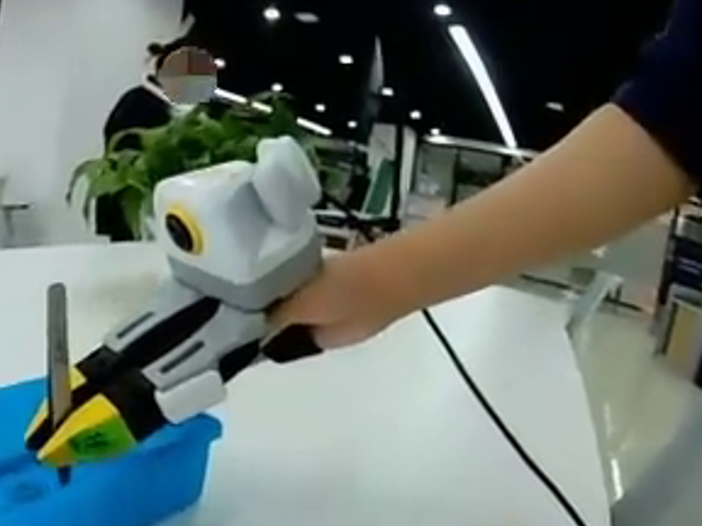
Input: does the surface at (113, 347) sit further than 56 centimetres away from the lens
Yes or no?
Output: No
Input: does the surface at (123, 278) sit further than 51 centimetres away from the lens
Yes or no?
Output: Yes
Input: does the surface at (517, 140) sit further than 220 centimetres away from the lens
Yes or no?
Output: Yes
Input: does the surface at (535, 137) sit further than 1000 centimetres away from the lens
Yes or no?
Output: No
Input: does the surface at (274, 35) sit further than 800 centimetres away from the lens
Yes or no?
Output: No
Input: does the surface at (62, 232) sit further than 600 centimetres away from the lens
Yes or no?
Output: No
